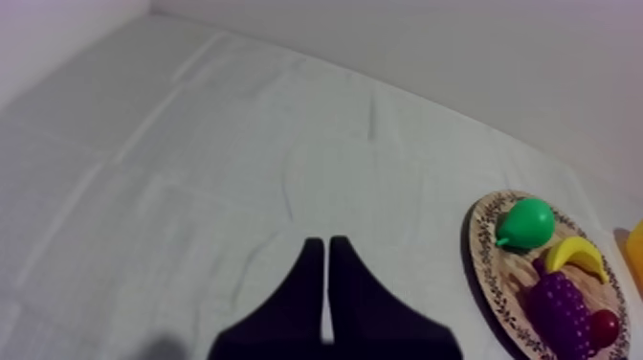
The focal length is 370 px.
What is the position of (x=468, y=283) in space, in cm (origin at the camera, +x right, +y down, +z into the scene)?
(16.0, 11.0, 37.1)

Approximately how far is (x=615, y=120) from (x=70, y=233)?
0.942 m

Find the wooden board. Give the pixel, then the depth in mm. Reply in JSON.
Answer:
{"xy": [486, 239], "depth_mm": 412}

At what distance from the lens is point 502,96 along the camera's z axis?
0.638 meters

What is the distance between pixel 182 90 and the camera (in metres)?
0.485

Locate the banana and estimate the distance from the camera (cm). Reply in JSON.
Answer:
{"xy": [574, 255], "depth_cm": 40.8}

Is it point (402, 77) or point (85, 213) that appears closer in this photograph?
point (85, 213)

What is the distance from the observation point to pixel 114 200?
1.096ft

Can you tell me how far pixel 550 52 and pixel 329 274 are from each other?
0.665 m

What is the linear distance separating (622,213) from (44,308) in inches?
39.03

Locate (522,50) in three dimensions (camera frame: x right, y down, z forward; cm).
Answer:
(36.6, -24.1, 56.8)

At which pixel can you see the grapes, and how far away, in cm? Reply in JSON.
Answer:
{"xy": [560, 310], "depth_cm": 30.6}

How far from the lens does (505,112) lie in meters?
0.658

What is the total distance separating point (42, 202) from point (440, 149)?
0.540 metres

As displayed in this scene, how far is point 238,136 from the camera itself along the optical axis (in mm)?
447

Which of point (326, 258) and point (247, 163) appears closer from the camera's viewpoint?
point (326, 258)

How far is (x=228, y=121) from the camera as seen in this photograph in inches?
18.24

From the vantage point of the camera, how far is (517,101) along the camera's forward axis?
0.638 m

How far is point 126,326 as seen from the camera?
25.5 centimetres

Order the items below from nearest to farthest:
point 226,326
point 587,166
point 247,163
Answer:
point 226,326, point 247,163, point 587,166
